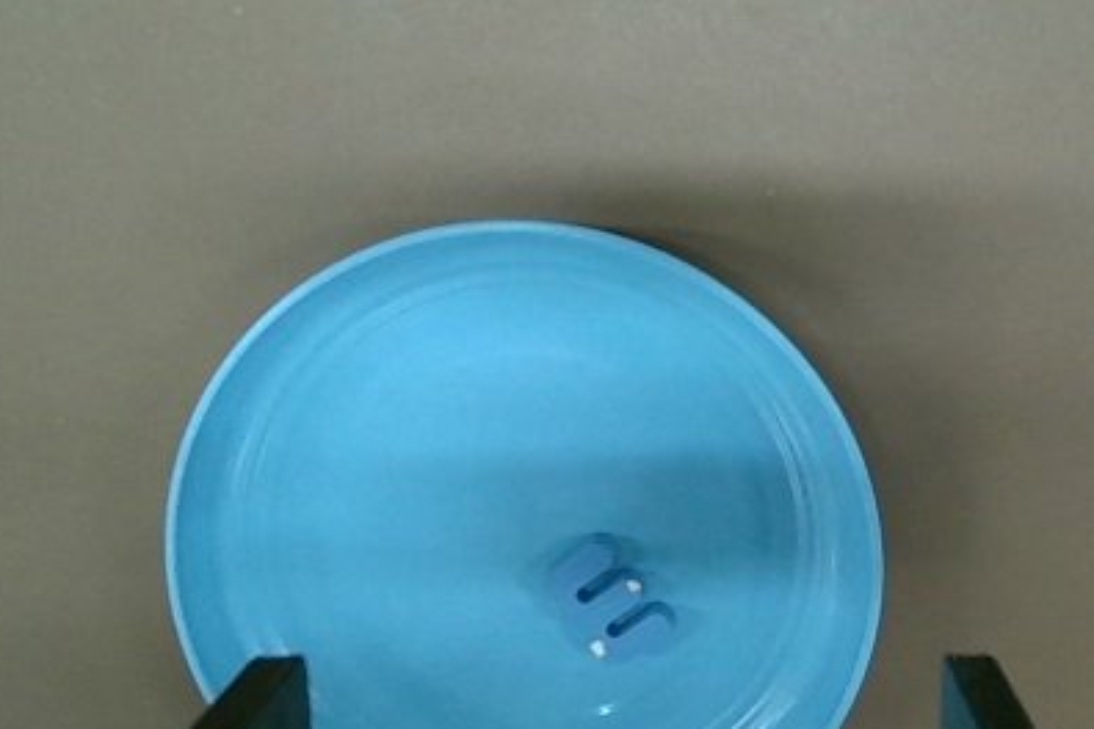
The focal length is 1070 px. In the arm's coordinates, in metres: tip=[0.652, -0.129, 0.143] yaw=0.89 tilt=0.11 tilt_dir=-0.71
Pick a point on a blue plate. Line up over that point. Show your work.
Blue plate: pixel (495, 421)
Where the gripper would land: (661, 390)
Offset right in the image ~ -0.047 m
Offset up in the image ~ -0.009 m
Image right, in the arm's axes = (cos(yaw), sin(yaw)) = (cos(0.89), sin(0.89)) = (0.629, 0.777)
Image up, in the arm's axes = (-sin(yaw), cos(yaw)) = (-0.777, 0.629)
Move = offset right * image right + offset up * image up = -0.047 * (0.629, 0.777) + (-0.009) * (-0.777, 0.629) = (-0.023, -0.042) m
New position = tip + move = (0.652, -0.129) + (-0.023, -0.042) = (0.629, -0.171) m
Distance to move = sqrt((-0.023)**2 + (-0.042)**2) = 0.048 m
Lined up already (within 0.02 m)? 0.048 >= 0.02, so no
